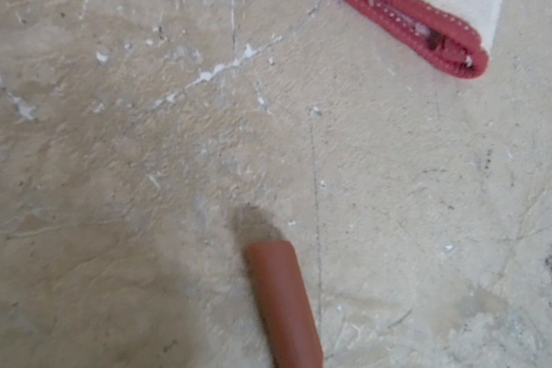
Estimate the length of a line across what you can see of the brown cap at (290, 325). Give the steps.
Physical span ≈ 1.2 cm
Opposite edges: (267, 333), (314, 319)
Span in the image = √((314 − 267)² + (333 − 319)²) = 49 px
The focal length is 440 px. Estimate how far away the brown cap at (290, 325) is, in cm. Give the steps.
Depth = focal length × physical span ÷ span in the image = 440 × 1.2 ÷ 49 = 10.8 cm
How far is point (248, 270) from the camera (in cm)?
11.9
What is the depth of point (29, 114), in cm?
10.5
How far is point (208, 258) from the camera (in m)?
0.12
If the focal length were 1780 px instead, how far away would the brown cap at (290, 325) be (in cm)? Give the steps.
Depth = focal length × physical span ÷ span in the image = 1780 × 1.2 ÷ 49 = 43.6 cm
